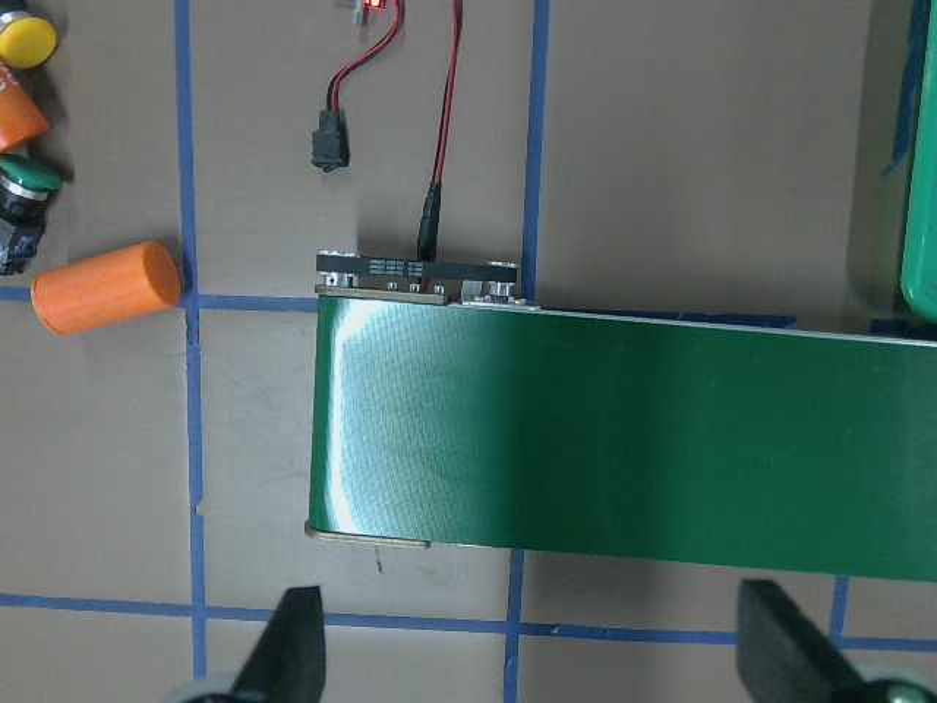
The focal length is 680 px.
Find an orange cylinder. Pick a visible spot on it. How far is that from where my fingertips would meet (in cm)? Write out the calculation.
Where the fingertips would meet: at (525, 597), depth ≈ 16.0 cm
Orange cylinder: at (132, 281), depth ≈ 44.1 cm
Ahead = object depth - fingertip depth = 44.1 - 16.0 = 28.1 cm
Right of the fingertips ≈ -23.3 cm
Down from the fingertips ≈ -10.4 cm
Distance = sqrt(ahead^2 + right^2 + down^2) = sqrt(28.1^2 + (-23.3)^2 + (-10.4)^2) = 38.0 cm
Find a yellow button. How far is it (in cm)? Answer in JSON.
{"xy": [27, 40], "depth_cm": 43.7}
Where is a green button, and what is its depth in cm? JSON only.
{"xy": [31, 175], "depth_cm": 44.8}
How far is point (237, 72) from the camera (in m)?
0.459
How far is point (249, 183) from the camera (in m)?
0.471
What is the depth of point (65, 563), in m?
0.518
